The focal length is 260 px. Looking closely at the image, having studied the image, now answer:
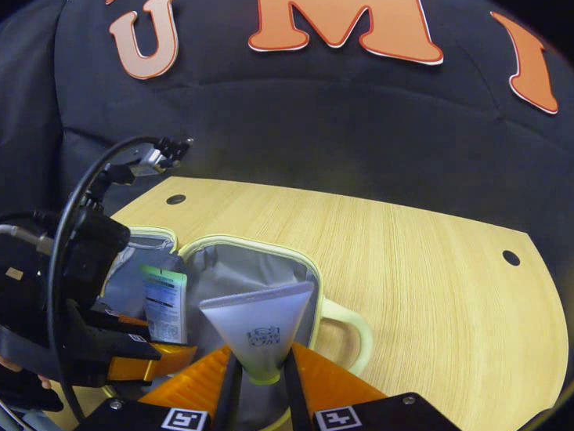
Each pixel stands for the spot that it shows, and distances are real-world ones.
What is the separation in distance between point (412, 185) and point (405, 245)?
0.164 metres

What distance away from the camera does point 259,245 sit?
0.348 m

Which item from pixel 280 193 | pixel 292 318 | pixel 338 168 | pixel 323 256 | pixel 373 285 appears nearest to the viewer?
pixel 292 318

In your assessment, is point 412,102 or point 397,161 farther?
point 397,161

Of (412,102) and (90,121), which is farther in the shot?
(90,121)

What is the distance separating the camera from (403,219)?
531mm

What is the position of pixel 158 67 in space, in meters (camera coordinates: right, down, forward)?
(-0.287, -0.413, 0.445)

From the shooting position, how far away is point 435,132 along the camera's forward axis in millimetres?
412

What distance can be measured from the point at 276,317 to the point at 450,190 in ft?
1.832

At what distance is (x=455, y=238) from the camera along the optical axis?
471mm

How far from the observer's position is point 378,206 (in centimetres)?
57.3

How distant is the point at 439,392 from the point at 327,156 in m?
0.534

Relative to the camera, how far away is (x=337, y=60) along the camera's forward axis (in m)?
0.376

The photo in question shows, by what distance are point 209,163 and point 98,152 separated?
41.7 centimetres

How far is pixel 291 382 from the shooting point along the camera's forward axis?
8.8 cm

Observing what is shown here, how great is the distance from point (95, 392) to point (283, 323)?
1.104 feet

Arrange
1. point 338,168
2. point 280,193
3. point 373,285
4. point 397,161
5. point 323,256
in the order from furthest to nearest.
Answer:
point 280,193, point 338,168, point 397,161, point 323,256, point 373,285

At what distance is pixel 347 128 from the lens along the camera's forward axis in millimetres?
475

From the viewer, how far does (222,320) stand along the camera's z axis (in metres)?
0.089

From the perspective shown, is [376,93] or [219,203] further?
[219,203]

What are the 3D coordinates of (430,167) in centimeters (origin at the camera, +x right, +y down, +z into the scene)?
(30.9, -12.3, 47.0)

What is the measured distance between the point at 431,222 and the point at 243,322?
1.828ft

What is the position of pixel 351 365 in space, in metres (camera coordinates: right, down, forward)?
(0.086, 0.207, 0.254)
